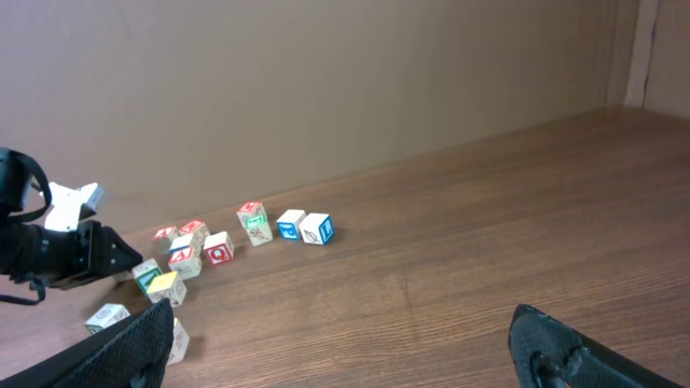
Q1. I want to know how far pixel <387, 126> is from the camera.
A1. About 60.2 centimetres

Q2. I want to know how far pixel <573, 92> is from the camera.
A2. About 60.2 centimetres

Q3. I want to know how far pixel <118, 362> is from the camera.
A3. About 7.2 centimetres

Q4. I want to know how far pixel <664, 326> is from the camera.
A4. About 25.4 centimetres

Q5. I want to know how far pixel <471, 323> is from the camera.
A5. About 29.6 centimetres

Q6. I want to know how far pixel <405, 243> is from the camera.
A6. About 41.6 centimetres

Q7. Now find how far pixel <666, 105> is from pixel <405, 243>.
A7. About 50.6 centimetres

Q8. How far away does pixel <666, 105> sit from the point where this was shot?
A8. About 55.4 centimetres

